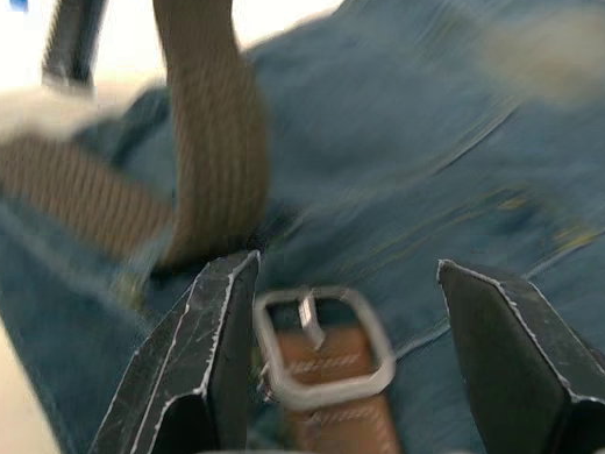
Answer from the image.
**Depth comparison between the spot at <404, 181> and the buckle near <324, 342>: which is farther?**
The spot at <404, 181>.

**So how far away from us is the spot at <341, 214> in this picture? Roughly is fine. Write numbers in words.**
Two hundred sixteen millimetres.

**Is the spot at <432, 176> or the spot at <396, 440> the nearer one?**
The spot at <396, 440>.

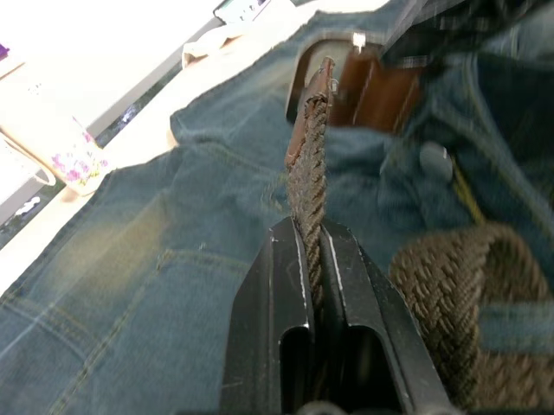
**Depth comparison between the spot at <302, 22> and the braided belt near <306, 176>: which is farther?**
The spot at <302, 22>.

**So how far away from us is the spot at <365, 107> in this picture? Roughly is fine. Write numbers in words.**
One hundred forty-seven millimetres.

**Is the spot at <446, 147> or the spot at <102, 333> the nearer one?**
The spot at <446, 147>.

